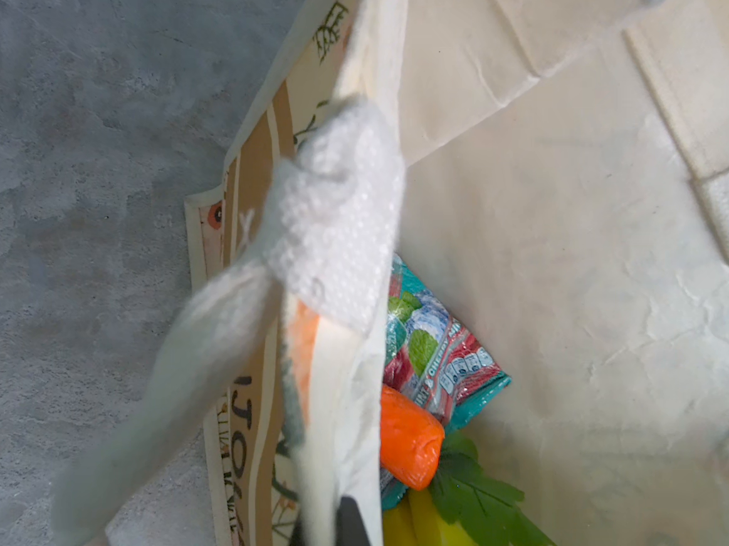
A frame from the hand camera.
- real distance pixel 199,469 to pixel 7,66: 31.6 cm
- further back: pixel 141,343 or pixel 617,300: pixel 141,343
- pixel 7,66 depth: 29.3 cm
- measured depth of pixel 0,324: 25.4 cm
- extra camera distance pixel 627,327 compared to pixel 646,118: 5.0 cm
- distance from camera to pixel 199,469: 29.3 cm
